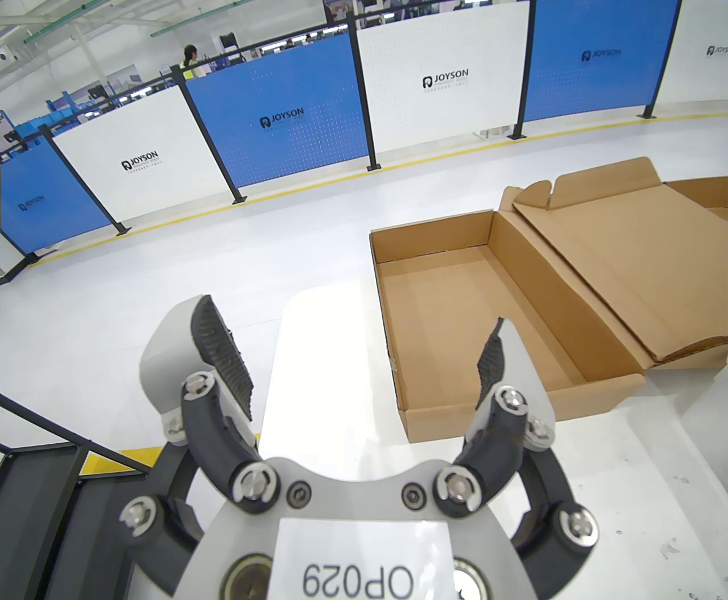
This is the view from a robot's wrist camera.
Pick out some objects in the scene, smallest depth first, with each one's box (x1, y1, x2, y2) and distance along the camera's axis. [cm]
1. open brown cardboard box: [370, 159, 728, 442]; 31.0 cm
2. black metal post: [346, 12, 381, 172]; 188.3 cm
3. black metal post: [171, 64, 247, 205]; 199.0 cm
4. white partition panel: [358, 2, 529, 152]; 214.6 cm
5. blue partition panel: [188, 35, 367, 187]; 220.1 cm
6. white partition panel: [55, 88, 228, 220]; 232.6 cm
7. black metal post: [507, 0, 537, 140]; 242.9 cm

